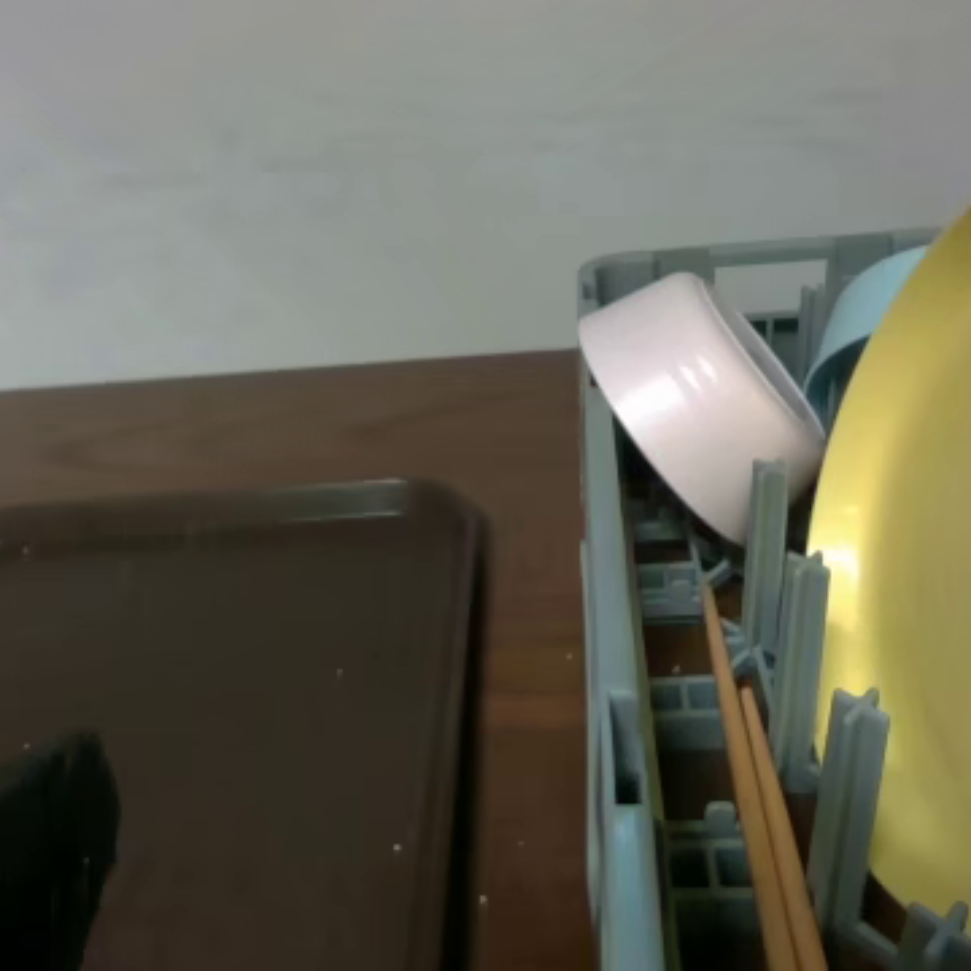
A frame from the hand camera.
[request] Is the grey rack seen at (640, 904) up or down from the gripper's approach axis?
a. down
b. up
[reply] a
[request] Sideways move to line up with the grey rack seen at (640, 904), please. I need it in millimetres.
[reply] 20 mm right
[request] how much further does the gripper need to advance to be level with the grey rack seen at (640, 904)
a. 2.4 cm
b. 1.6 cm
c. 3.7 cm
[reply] c
